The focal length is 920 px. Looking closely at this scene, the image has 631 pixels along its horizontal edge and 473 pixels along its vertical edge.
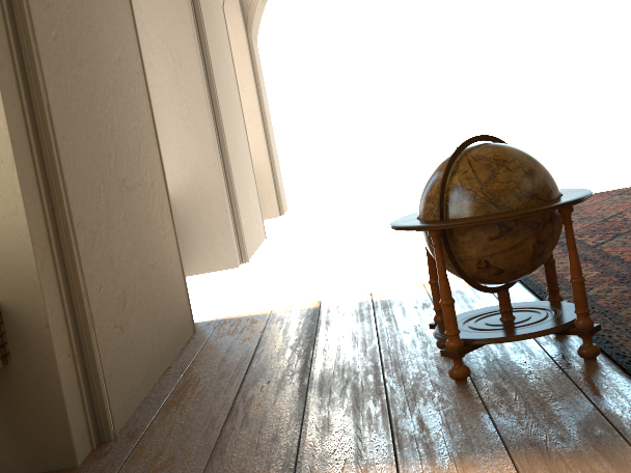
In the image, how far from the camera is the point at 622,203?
1229 cm

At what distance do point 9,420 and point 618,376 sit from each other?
11.4 ft

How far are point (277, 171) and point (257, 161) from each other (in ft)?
3.33

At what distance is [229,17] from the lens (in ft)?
67.2

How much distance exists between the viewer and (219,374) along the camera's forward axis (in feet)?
22.7

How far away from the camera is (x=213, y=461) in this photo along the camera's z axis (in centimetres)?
499

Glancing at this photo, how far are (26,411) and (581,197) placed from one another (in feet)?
11.4

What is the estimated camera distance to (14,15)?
5.44 meters

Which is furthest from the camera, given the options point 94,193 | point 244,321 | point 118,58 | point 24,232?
point 244,321

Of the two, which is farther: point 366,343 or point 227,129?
point 227,129

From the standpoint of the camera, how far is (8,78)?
524cm

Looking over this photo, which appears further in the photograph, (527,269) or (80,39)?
(80,39)

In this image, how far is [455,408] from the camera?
17.0 feet

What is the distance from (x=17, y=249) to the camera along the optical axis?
5.18m

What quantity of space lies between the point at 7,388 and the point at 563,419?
307 centimetres

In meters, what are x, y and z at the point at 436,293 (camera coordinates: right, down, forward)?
(0.83, 0.39, 6.36)

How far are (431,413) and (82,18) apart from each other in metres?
3.84

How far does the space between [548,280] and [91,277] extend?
3.06m

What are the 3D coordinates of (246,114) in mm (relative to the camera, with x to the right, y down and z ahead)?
(-1564, -2760, 20712)

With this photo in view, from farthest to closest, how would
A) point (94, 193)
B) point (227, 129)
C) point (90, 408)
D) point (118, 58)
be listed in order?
1. point (227, 129)
2. point (118, 58)
3. point (94, 193)
4. point (90, 408)

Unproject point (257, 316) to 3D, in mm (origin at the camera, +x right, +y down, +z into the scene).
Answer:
(-565, 785, 9010)

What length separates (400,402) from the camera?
5.44m

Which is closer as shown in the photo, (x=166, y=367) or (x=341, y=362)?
(x=341, y=362)
